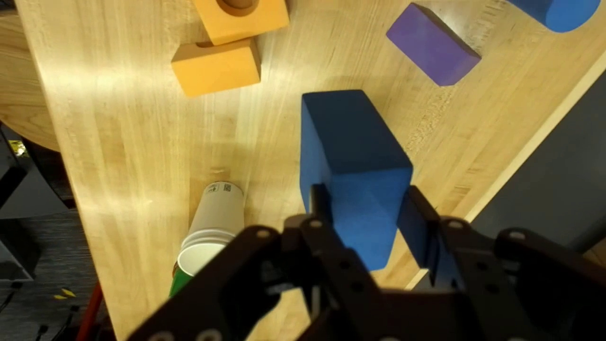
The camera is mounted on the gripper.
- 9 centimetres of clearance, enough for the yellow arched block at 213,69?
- Yep.
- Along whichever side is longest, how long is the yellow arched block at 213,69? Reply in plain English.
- 8.0 centimetres end to end.
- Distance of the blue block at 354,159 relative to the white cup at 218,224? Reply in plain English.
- Looks like 29.6 centimetres.
